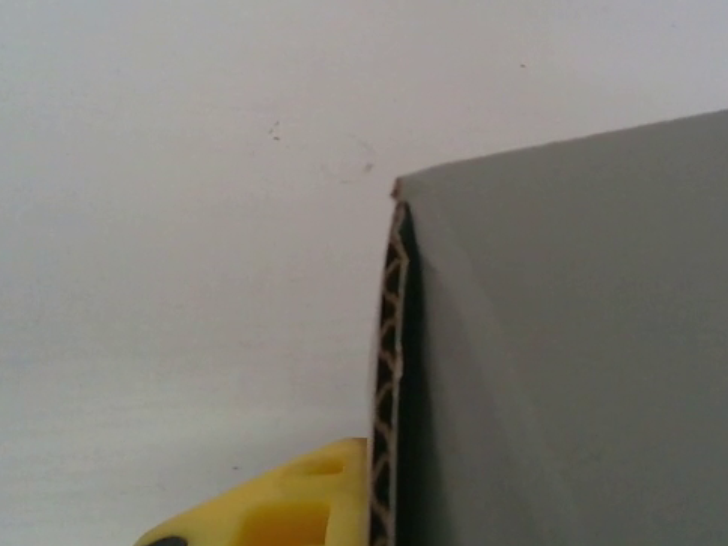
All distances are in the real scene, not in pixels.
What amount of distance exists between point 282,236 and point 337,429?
7.0 cm

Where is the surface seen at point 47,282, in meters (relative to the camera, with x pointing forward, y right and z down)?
(0.196, -0.103, 0.003)

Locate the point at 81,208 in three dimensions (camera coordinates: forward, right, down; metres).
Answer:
(0.204, -0.096, -0.022)

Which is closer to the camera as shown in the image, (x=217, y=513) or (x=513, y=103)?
(x=217, y=513)

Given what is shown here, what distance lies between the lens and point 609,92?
0.261 m

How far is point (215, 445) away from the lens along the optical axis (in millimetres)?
192

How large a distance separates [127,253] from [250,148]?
0.058 metres

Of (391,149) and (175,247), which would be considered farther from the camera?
(391,149)

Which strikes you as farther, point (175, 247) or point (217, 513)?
point (175, 247)

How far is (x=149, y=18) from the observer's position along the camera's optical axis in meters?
0.228

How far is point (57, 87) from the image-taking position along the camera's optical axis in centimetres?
21.3

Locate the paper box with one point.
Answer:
(638, 385)

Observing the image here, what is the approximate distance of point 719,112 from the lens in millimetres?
270

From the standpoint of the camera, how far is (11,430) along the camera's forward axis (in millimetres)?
183

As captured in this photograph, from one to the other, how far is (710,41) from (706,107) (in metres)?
0.041

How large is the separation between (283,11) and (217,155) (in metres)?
0.071

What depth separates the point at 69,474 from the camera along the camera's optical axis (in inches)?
7.19

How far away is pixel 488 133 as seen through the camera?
24.3 centimetres
